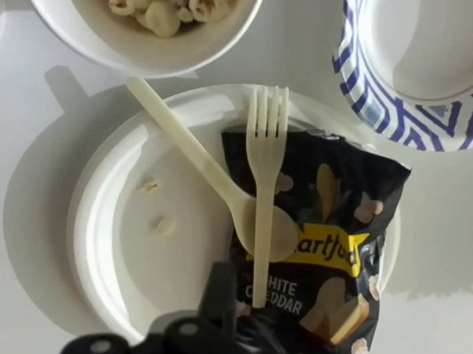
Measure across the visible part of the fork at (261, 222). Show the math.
Actual span ≈ 14.6 cm
Endpoints: (258, 307), (268, 89)
Span in the image = sqrt((268 - 258)^2 + (307 - 89)^2) = 218 px
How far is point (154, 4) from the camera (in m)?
0.21
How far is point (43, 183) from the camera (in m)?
0.32
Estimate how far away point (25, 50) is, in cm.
28.4
